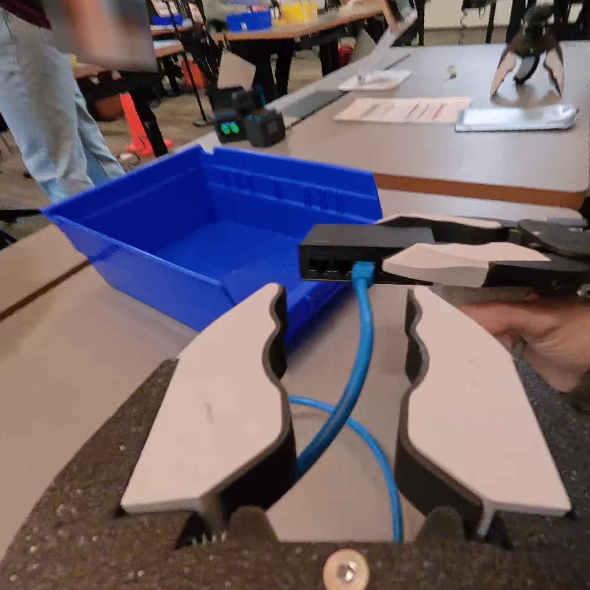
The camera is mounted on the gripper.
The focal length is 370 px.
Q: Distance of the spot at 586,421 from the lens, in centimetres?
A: It's roughly 23.6 centimetres from the lens.
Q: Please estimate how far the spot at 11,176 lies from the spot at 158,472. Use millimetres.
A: Best guess: 4142 millimetres.
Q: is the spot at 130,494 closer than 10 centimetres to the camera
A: yes
